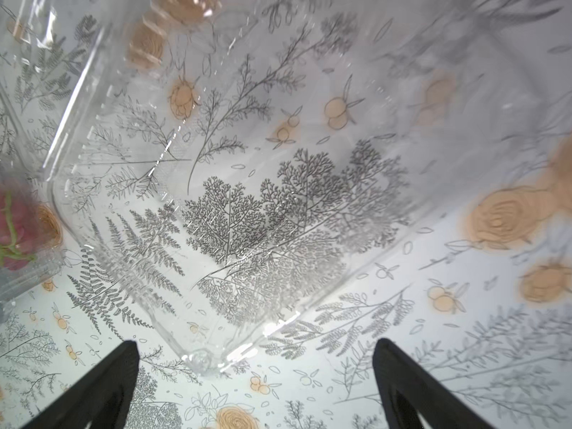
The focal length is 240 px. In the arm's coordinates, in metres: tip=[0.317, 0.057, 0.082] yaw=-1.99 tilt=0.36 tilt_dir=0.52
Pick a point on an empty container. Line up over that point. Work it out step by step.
Empty container: at (241, 186)
Spot straight below the gripper: (284, 269)
Offset right in the picture ≈ -0.030 m
Offset up in the picture ≈ 0.051 m
Picture right, in the arm's axes = (cos(yaw), sin(yaw)) = (cos(-1.99), sin(-1.99)) = (-0.407, -0.913)
Picture up, in the arm's axes = (-sin(yaw), cos(yaw)) = (0.913, -0.407)
Move = offset right × picture right + offset up × picture up = -0.030 × (-0.407, -0.913) + 0.051 × (0.913, -0.407) = (0.059, 0.007) m
New position = tip + move = (0.317, 0.057) + (0.059, 0.007) = (0.376, 0.064) m
Distance to move = √(0.059² + 0.007²) = 0.059 m
Already lined up (within 0.02 m)? 0.059 ≥ 0.02, so no
